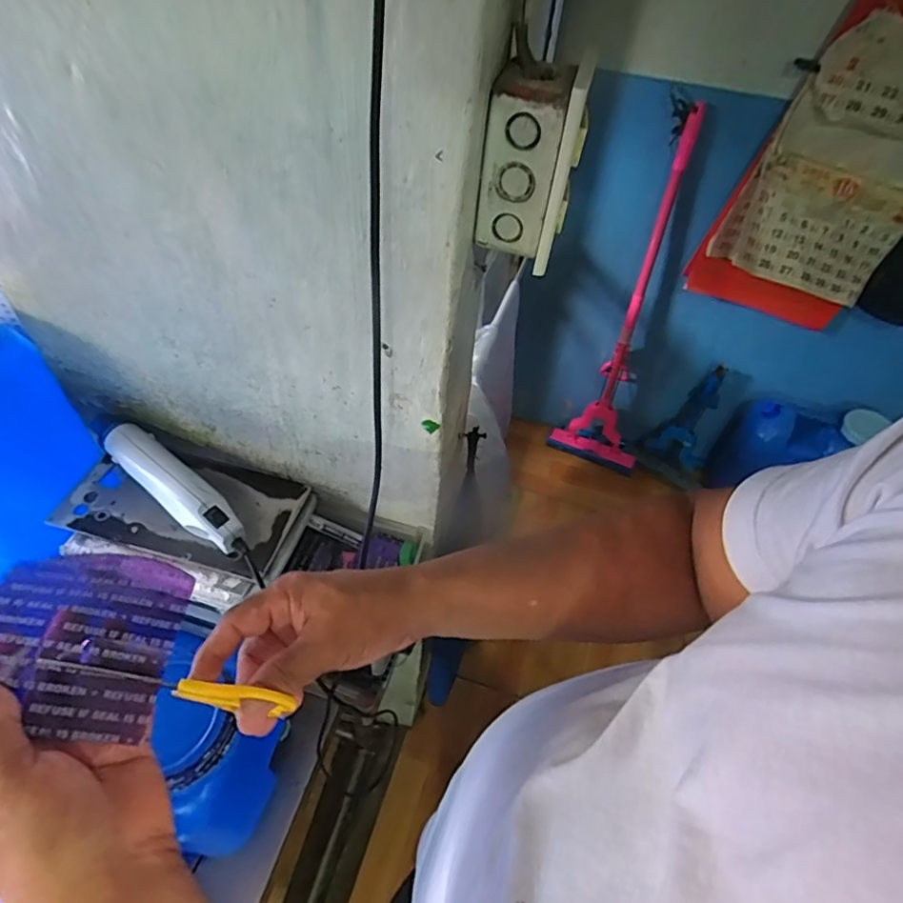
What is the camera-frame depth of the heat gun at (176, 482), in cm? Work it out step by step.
Edges: (111, 425), (244, 552)
Actual size across the view ≈ 18.9 cm
Size in the image = √((244 - 111)² + (552 - 425)²) = 184 px
Focal length ≈ 570 px
Depth = focal length × actual size / size in the image = 570 × 18.9 / 184 = 58.5 cm
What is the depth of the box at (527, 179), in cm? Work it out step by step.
Edges: (570, 65), (536, 276)
Actual size across the view ≈ 13.9 cm
Size in the image = √((570 - 536)² + (276 - 65)²) = 214 px
Depth = focal length × actual size / size in the image = 570 × 13.9 / 214 = 37.0 cm
